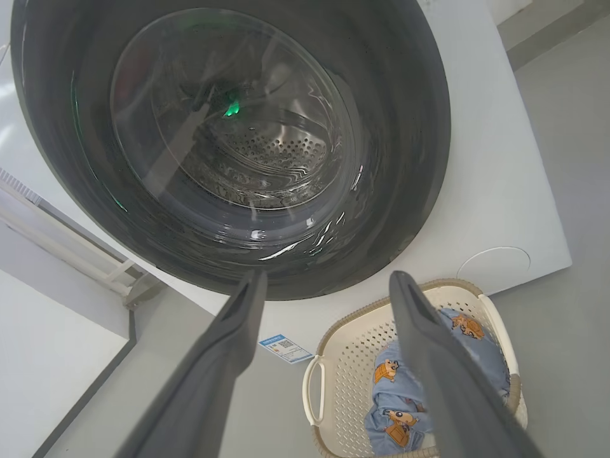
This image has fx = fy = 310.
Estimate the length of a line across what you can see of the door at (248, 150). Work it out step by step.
Physical size ~ 47.0 cm
Edges: (40, 150), (448, 150)
Size in the image = 448 - 40 = 408 px
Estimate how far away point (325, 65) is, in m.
0.30
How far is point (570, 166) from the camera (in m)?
0.63
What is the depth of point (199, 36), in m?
0.31
